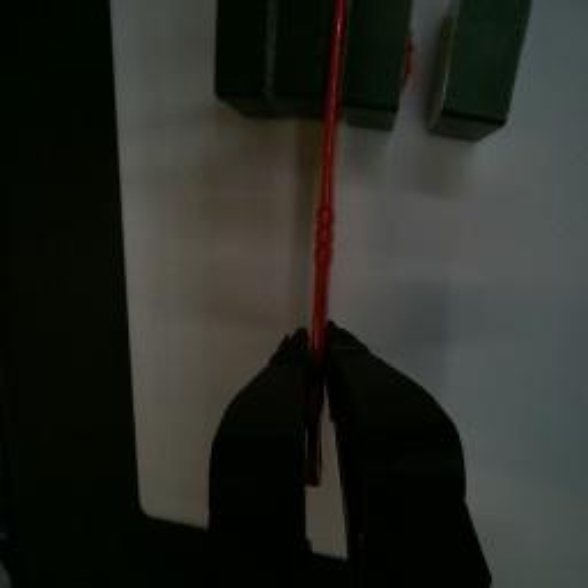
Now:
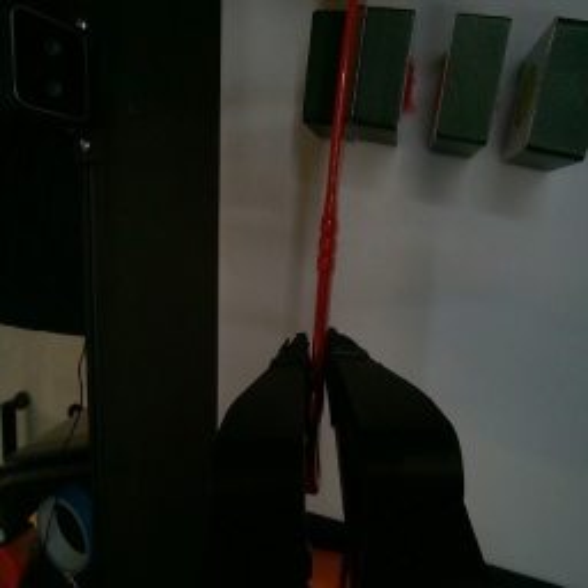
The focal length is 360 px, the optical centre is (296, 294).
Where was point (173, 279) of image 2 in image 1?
[73, 281]
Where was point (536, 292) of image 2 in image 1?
[491, 278]
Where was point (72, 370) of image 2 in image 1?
hidden
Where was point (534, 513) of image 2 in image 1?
[493, 528]
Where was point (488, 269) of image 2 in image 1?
[436, 253]
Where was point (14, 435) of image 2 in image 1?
out of view
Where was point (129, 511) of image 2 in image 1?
[42, 554]
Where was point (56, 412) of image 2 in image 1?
hidden
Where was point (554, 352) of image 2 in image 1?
[513, 346]
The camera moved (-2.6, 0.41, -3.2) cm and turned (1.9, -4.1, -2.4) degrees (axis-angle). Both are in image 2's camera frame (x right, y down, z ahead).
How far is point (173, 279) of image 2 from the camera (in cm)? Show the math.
Match in image 1: (73, 281)
Lens distortion: small
Without the rotation = (73, 281) rotated by (-1.9, 4.1, 2.4) degrees = (108, 285)
Shift in x = 108 − 173 = -65 px
Pixels from centre = 108 − 296 = -188 px
Depth = (focal length × move right − pixels from centre × move ahead) ÷ shift = (360 × (-2.6) − (-188) × (-3.2)) ÷ (-65) = (-936 − 601.6) ÷ (-65) = -1537.6 ÷ (-65) = 23.7 cm
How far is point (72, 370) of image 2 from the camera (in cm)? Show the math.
Match in image 1: hidden, so can't triangulate
Estimated depth ≈ 105.2 cm
